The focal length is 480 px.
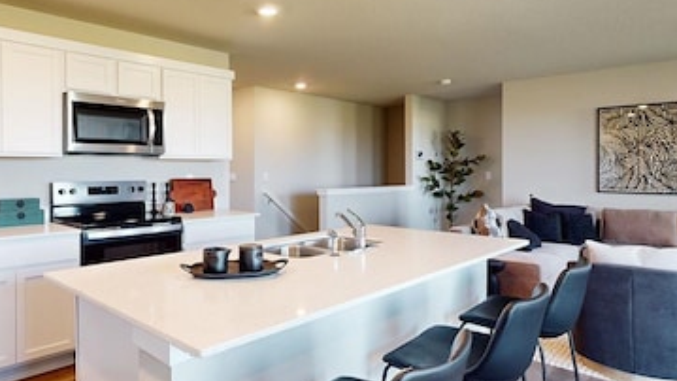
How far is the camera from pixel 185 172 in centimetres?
417

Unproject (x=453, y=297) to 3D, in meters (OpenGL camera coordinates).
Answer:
(0.59, -0.55, -2.67)

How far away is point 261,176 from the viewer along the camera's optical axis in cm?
651

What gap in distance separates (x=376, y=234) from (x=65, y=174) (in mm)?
2295

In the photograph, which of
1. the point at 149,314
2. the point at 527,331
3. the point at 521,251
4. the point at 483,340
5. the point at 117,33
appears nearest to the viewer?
the point at 149,314

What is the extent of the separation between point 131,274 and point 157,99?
231cm

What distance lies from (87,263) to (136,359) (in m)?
1.74

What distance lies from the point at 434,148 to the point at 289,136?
2.45 m

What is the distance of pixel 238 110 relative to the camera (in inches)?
257

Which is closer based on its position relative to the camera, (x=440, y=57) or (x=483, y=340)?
(x=483, y=340)

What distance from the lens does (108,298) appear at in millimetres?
1360

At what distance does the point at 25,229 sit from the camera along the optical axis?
2811 millimetres

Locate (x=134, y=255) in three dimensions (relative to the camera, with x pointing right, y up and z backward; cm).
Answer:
(-138, -43, -310)

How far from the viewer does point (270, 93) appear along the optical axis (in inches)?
260

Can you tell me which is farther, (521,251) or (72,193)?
(521,251)

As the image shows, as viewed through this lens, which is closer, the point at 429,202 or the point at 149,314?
the point at 149,314

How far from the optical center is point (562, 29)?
4.02m

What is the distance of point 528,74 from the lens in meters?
5.93

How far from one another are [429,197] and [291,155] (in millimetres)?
2360

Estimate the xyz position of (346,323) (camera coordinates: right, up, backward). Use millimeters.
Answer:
(15, -507, -1901)

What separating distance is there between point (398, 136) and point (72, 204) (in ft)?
20.4

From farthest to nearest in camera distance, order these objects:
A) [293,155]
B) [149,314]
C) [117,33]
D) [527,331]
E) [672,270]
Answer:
[293,155]
[117,33]
[672,270]
[527,331]
[149,314]

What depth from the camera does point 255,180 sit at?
21.1 ft
